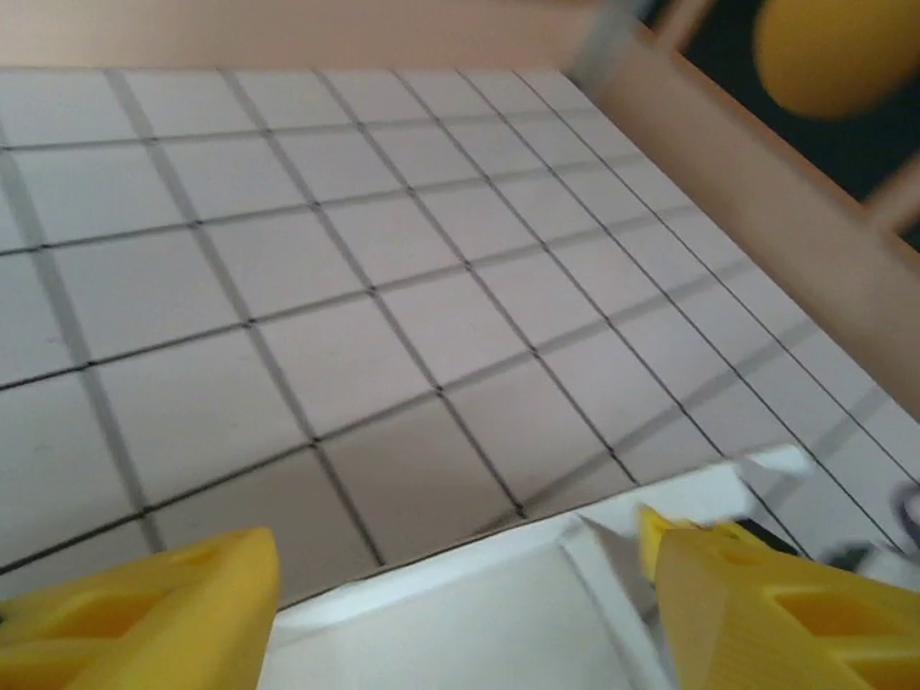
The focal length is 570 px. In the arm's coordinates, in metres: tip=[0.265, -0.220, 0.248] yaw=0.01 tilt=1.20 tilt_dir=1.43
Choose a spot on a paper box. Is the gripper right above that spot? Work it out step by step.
Paper box: pixel (475, 613)
Where the gripper would land: below the picture
Offset right in the picture ~ 0.098 m
Offset up in the picture ~ 0.063 m
Picture right, in the arm's axes = (cos(yaw), sin(yaw)) = (cos(0.01), sin(0.01)) = (1.000, 0.010)
Picture up, in the arm's axes = (-sin(yaw), cos(yaw)) = (-0.010, 1.000)
Move = offset right * picture right + offset up * picture up = 0.098 * (1.000, 0.010) + 0.063 * (-0.010, 1.000) = (0.097, 0.064) m
Target = tip + move = (0.265, -0.220) + (0.097, 0.064) = (0.362, -0.156) m
Length of the move = sqrt(0.097**2 + 0.064**2) = 0.116 m
Lined up (within 0.02 m)? 0.116 >= 0.02, so no
